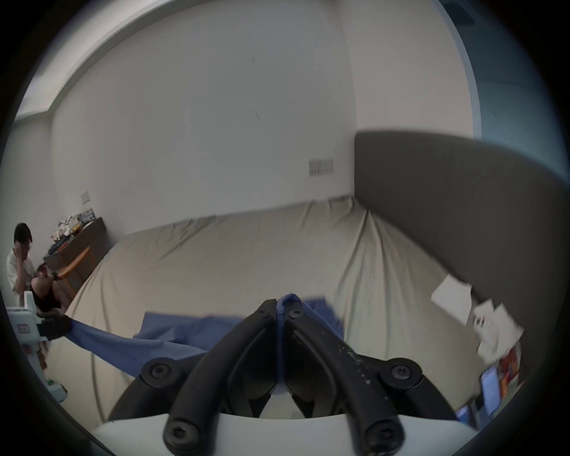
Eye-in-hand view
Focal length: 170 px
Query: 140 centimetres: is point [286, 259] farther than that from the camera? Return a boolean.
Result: false
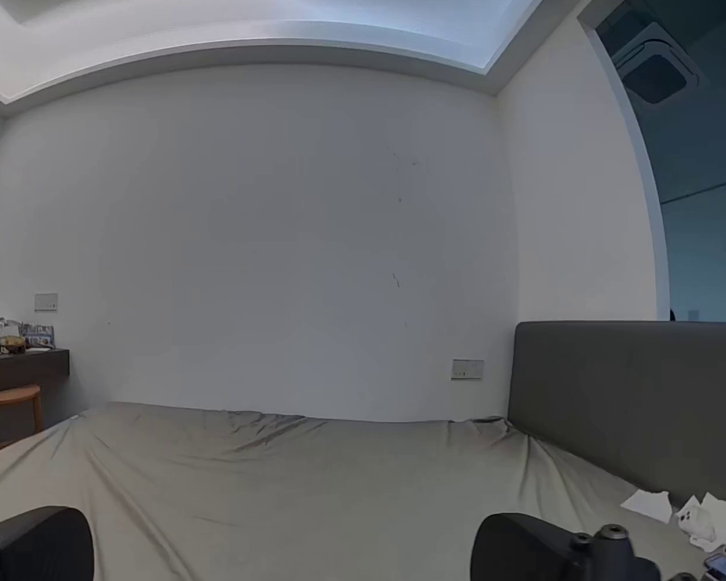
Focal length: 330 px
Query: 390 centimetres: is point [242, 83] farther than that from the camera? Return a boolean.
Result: false
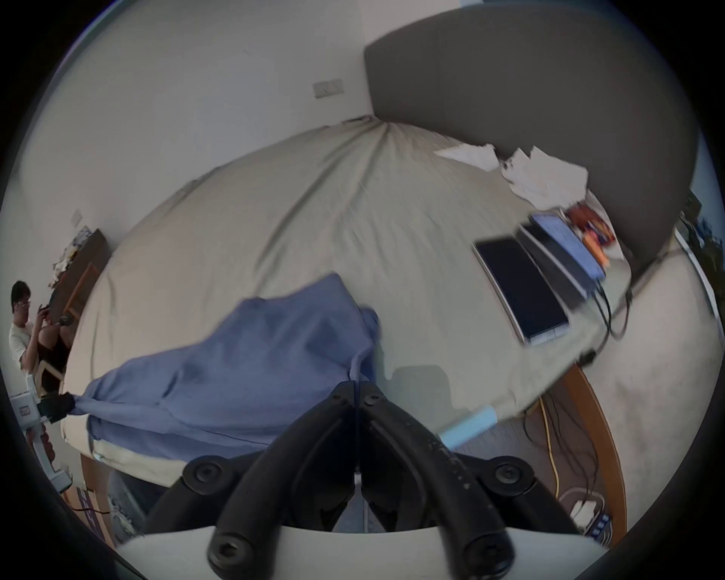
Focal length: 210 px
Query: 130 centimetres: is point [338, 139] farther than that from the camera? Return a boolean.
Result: false
